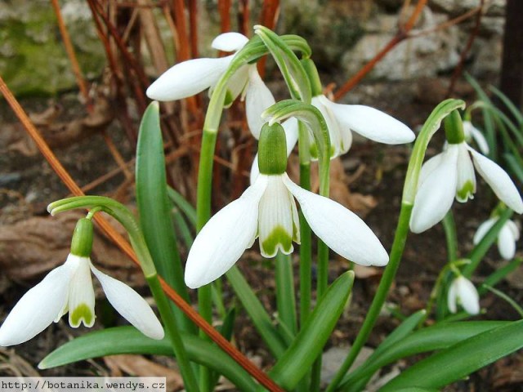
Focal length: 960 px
the white snowdrop petal at (x=225, y=238) width: 0.4 inches
true width of the inner petal with green tip at (x=276, y=219): 0.3 inches
front-most of the strap-shaped leaf at (x=157, y=207), the white snowdrop petal at (x=225, y=238): The white snowdrop petal
the inner petal with green tip at (x=276, y=219) depth value: 7.7 inches
object length the inner petal with green tip at (x=276, y=219): 0.6 inches
the white snowdrop petal at (x=225, y=238) maximum length: 1.0 inches
